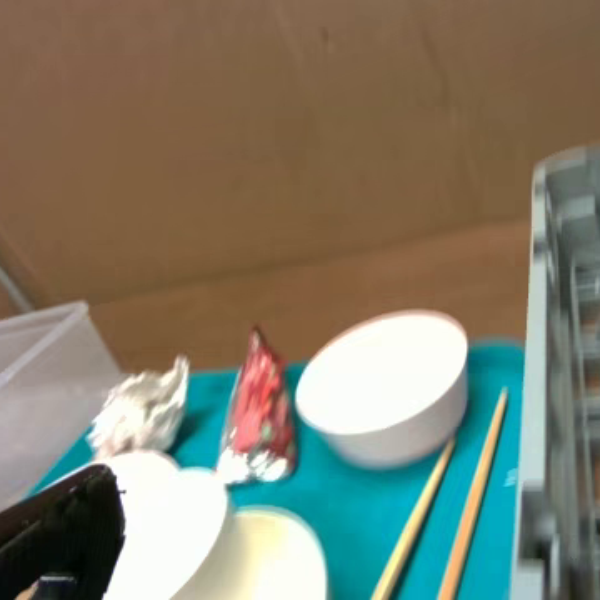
(1) By how much should the gripper move forward to bring its tips level with the red wrapper at (257, 450)? (Unit: centimeters) Leave out the unit.
Solution: 21.3
(2) How far would my fingertips travel in a straight line to get to the bowl at (384, 380)? (Unit: centimeters) Leave out the unit.
Solution: 29.7
(3) Tell me whether the red wrapper at (257, 450) is left or right of the end effector.
Solution: left
